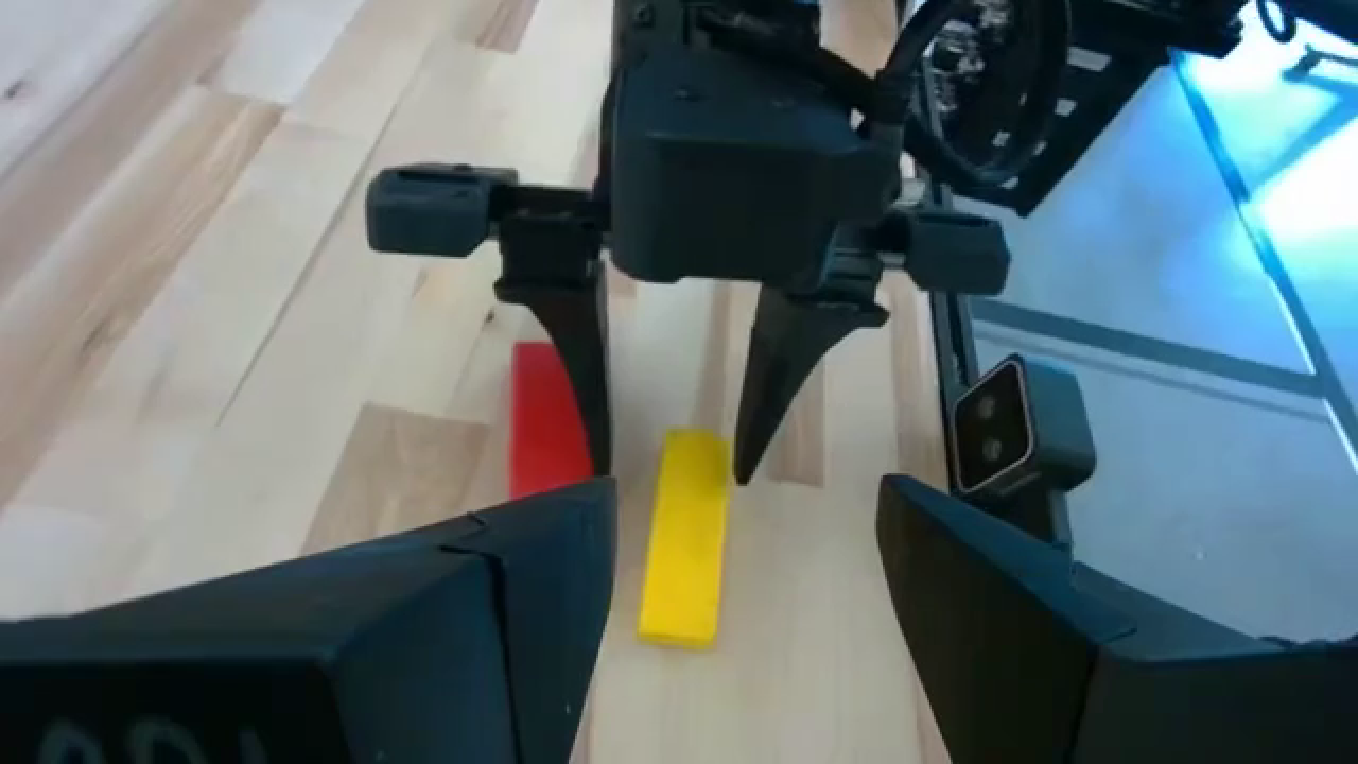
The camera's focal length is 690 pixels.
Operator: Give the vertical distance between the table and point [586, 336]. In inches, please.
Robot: 2.6 inches
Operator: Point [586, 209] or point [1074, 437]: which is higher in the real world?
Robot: Point [586, 209]
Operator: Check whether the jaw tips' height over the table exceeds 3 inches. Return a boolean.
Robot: True
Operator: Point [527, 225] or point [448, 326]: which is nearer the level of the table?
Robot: Point [448, 326]
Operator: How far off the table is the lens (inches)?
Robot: 9.3 inches
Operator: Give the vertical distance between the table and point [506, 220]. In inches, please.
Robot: 3.6 inches
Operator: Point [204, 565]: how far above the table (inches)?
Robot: 0.0 inches
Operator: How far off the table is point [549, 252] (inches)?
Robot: 3.4 inches
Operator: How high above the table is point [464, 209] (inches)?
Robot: 3.8 inches
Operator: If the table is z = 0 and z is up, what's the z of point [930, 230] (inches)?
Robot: 4.4 inches
